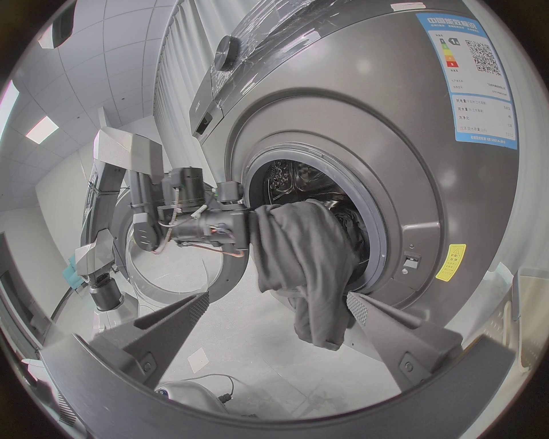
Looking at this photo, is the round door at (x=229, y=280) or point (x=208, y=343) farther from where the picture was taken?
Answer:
Point (x=208, y=343).
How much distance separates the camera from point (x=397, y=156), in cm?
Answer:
Roughly 10.5 cm.
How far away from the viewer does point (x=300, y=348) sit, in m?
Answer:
Roughly 0.440 m.
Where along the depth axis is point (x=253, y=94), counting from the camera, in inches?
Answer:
Roughly 6.7 in.
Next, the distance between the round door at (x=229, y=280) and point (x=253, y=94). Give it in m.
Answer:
Roughly 0.482 m.
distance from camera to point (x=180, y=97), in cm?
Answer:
Roughly 126.0 cm.
